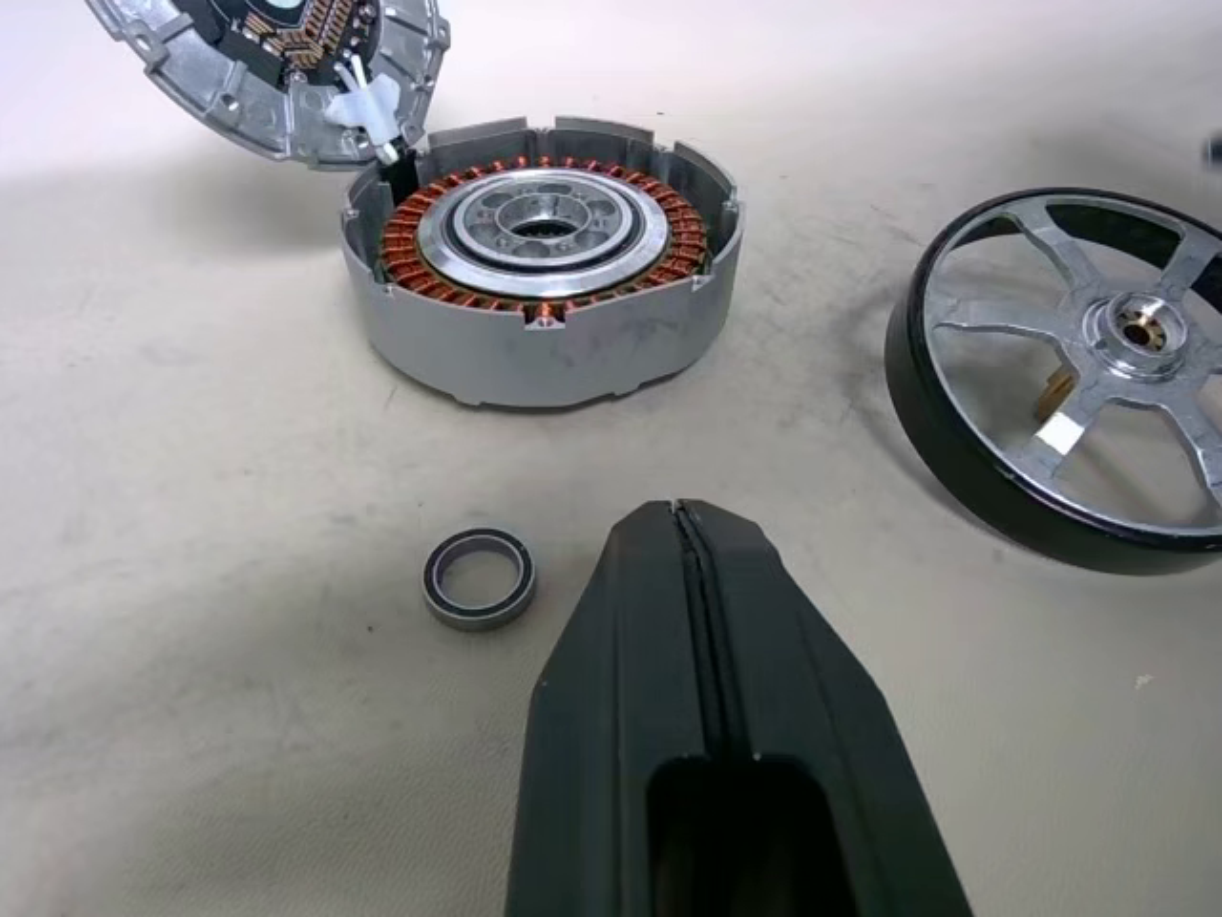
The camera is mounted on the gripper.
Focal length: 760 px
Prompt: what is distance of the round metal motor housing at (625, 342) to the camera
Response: approximately 15.9 cm

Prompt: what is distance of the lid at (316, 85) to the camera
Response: approximately 18.2 cm

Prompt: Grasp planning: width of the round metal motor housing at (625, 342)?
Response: approximately 8.4 cm

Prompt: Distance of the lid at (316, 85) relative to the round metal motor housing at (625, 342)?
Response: approximately 10.3 cm

